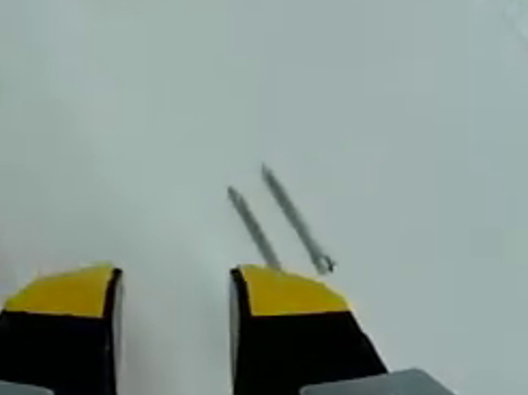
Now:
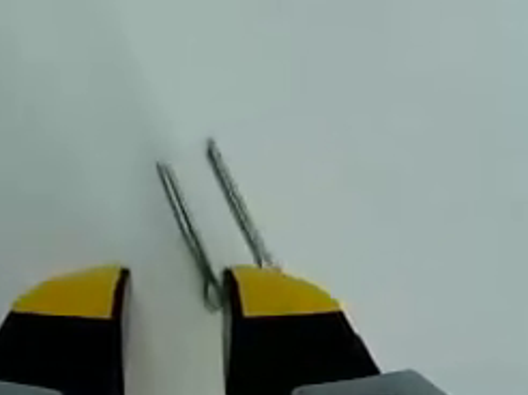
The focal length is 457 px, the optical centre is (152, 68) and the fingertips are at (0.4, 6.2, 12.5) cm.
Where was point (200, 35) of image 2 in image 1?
[241, 84]
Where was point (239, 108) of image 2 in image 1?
[281, 141]
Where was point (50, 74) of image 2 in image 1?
[125, 127]
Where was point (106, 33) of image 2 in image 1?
[165, 88]
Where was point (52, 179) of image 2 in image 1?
[142, 215]
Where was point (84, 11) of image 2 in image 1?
[144, 70]
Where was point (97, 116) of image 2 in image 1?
[171, 160]
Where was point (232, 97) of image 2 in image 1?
[270, 132]
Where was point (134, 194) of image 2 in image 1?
[211, 219]
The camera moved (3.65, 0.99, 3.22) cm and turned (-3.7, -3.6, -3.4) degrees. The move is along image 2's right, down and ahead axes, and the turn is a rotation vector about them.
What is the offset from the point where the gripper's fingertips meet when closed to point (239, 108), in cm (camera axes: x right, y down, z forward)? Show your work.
Match in image 1: (281, 141)
Lens distortion: too large to triangulate
Depth ~ 15.9 cm
Right of the camera = (x - centre x) * depth / focal length = (239 - 152) * 15.9 / 457 = 3.0 cm
Down from the camera = (y - centre y) * depth / focal length = (108 - 68) * 15.9 / 457 = 1.4 cm
From the fingertips = (right, down, depth) - fingertips = (3.0, 1.4, 15.9) - (0.4, 6.2, 12.5) = (2.6, -4.8, 3.4) cm
Between the fingers? no
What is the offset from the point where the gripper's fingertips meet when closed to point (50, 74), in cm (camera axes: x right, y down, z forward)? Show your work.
Match in image 1: (125, 127)
Lens distortion: small
Without the rotation = (125, 127) rotated by (3.7, 3.6, 3.4) degrees = (151, 96)
Shift in x = 151 - 50 = 101 px
Pixels from centre = 151 - 152 = -1 px
Depth = (focal length * move right - pixels from centre * move ahead) / shift = (457 * 3.65 - (-1) * 3.22) / 101 = (1668.05 - (-3.22)) / 101 = 1671.27 / 101 = 16.5 cm
Right of the camera = (x - centre x) * depth / focal length = (50 - 152) * 16.5 / 457 = -3.7 cm
Down from the camera = (y - centre y) * depth / focal length = (74 - 68) * 16.5 / 457 = 0.2 cm
From the fingertips = (right, down, depth) - fingertips = (-3.7, 0.2, 16.5) - (0.4, 6.2, 12.5) = (-4.1, -6.0, 4.0) cm
Between the fingers? no
